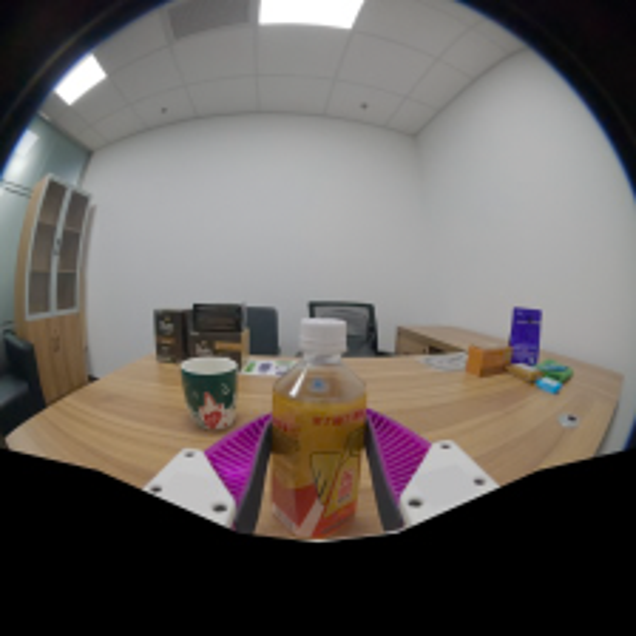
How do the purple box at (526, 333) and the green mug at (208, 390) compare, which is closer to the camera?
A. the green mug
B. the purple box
A. the green mug
